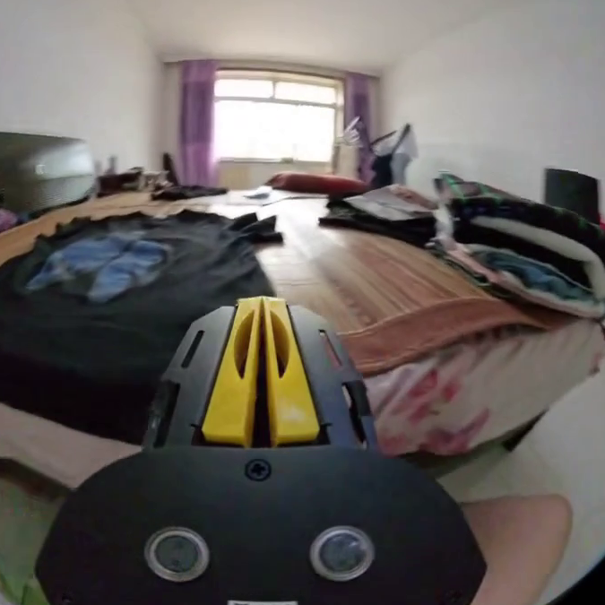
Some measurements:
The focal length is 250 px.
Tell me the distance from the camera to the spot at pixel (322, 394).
2.9 inches.

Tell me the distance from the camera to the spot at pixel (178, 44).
93.1 inches.

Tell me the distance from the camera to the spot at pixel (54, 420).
6.3 inches.

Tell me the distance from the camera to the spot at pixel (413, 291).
13.9 inches.

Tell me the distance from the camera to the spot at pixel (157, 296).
13.4 inches.

